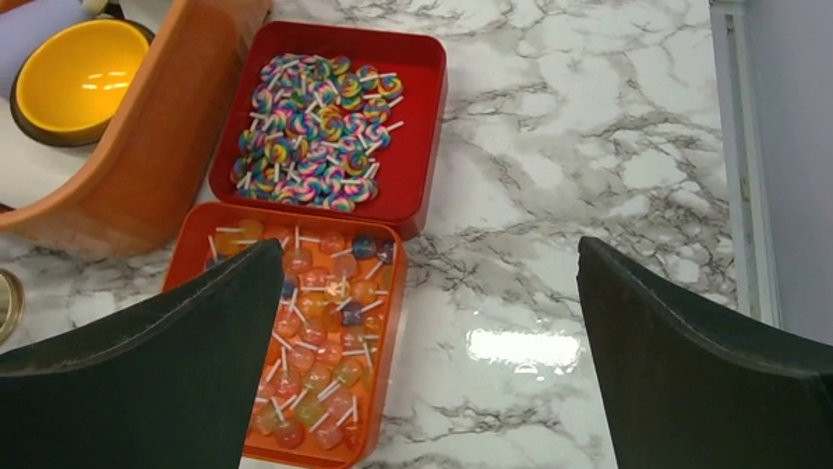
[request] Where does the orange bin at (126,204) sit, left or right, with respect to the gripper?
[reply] Left
